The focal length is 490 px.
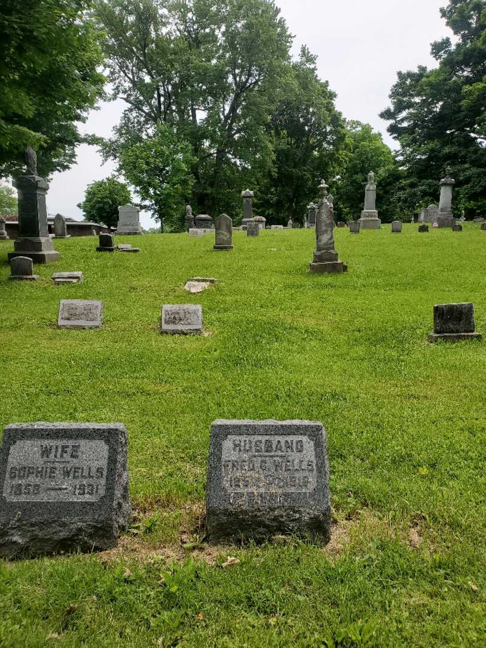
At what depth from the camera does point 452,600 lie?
298 centimetres

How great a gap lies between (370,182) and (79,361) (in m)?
24.3

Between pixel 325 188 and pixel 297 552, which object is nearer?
pixel 297 552

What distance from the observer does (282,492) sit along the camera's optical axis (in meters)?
3.56

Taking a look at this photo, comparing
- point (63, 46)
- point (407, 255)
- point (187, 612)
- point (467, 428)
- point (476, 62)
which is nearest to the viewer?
point (187, 612)

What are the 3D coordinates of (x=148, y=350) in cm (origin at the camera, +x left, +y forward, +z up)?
(163, 848, -45)

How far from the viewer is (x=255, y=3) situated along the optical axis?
1428 inches

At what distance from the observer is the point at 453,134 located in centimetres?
3622

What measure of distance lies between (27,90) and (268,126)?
34972 mm

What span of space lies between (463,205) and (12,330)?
38.8m

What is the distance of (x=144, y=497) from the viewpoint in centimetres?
415

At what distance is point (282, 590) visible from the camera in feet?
10.0

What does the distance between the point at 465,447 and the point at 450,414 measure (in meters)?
0.83

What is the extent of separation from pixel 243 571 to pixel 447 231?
2461 centimetres

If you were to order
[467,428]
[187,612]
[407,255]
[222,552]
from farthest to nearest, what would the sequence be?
[407,255] → [467,428] → [222,552] → [187,612]

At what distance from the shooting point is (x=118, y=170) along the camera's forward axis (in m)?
38.5

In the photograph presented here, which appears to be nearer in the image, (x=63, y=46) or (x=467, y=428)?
(x=467, y=428)

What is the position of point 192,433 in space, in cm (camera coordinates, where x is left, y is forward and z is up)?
(54, 528, -117)

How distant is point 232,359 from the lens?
7.95 meters

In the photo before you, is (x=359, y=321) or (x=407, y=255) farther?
(x=407, y=255)

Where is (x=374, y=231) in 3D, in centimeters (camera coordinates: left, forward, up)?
(-695, 2611, 491)

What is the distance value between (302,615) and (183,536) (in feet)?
3.69

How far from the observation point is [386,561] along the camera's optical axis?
3.34m
